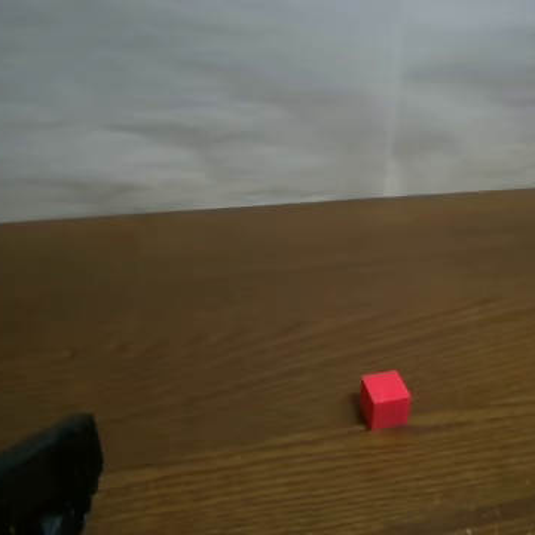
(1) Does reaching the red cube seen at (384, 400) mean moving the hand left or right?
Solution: right
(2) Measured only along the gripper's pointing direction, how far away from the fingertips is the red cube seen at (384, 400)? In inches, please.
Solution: 6.7
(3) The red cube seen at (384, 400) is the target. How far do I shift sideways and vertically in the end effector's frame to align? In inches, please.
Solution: right by 1.1, down by 5.5
